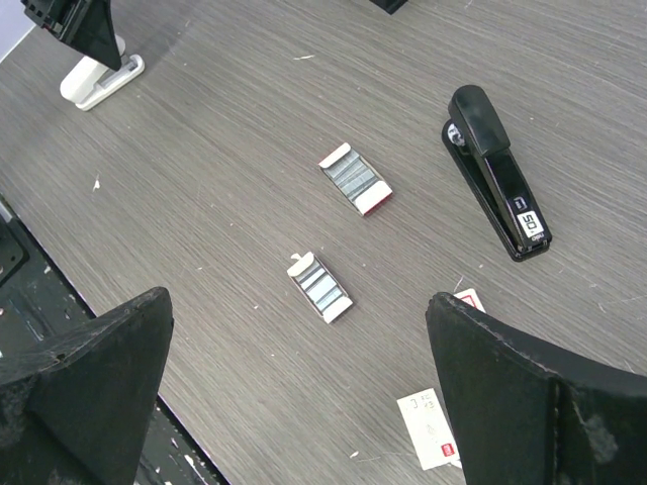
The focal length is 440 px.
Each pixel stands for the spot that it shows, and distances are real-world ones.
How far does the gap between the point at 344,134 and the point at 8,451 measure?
0.43 meters

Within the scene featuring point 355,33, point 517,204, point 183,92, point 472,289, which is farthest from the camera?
point 183,92

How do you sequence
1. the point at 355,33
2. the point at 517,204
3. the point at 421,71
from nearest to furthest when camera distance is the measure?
1. the point at 517,204
2. the point at 421,71
3. the point at 355,33

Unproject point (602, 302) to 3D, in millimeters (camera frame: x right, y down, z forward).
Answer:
(223, 48, 356)

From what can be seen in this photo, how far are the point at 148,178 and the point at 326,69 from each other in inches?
9.49

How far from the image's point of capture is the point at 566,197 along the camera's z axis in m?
0.39

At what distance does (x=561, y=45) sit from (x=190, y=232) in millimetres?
420

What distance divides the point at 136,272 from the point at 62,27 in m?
0.27

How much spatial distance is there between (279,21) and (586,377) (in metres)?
0.55

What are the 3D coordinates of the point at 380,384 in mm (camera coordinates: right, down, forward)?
(49, 122, 375)

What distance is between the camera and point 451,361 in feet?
0.41

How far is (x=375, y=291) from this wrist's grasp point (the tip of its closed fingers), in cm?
26.0

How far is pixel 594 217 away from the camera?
37.8 cm

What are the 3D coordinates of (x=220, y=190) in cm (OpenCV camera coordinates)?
(-11.3, -5.7, 47.7)

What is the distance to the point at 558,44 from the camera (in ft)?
1.43

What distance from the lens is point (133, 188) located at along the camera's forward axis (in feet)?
1.67

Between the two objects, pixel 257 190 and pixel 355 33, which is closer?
pixel 257 190

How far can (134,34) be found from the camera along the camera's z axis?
1.943 feet

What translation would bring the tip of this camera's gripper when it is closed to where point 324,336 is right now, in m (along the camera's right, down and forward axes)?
(0.009, 0.067, 0.251)

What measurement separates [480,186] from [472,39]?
6.79 inches

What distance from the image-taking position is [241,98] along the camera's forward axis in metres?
0.51

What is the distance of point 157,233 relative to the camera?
18.88 inches

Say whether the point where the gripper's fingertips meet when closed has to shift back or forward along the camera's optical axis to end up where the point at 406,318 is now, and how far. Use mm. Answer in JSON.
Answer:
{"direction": "forward", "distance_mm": 238}

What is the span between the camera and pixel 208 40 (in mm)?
554

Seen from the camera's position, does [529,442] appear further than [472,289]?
No

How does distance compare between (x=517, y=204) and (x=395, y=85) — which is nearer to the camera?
(x=517, y=204)

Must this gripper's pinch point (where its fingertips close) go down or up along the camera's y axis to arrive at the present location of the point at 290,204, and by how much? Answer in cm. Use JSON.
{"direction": "up", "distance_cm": 5.9}
